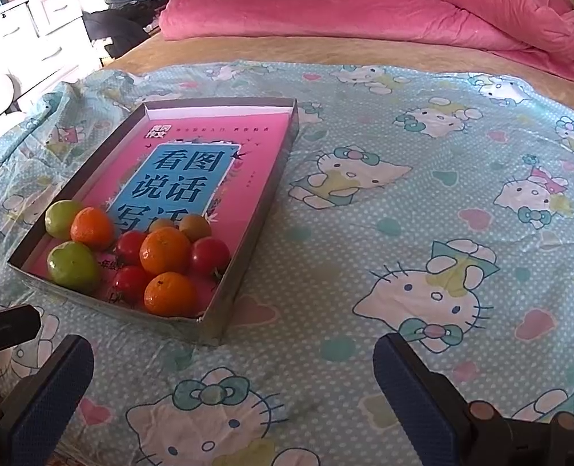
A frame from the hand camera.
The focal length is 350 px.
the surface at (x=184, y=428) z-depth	0.196 meters
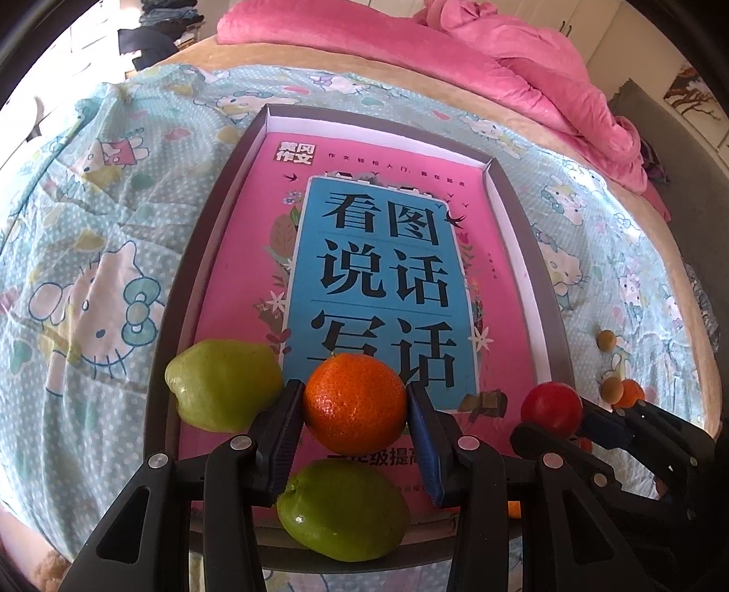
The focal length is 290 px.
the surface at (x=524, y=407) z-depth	0.112 meters
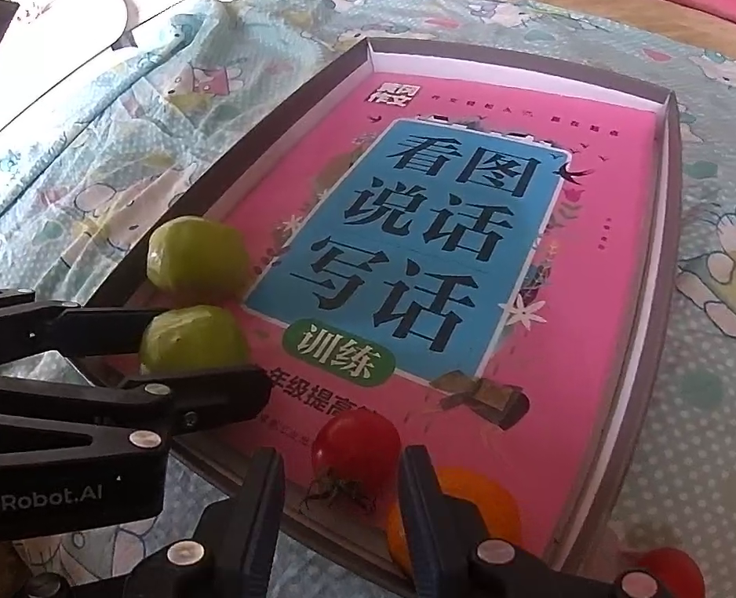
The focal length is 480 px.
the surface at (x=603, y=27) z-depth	0.375 meters
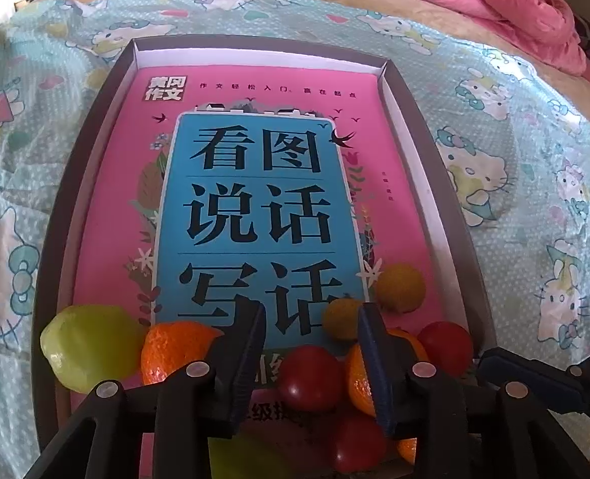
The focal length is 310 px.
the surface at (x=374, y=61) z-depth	0.234 meters
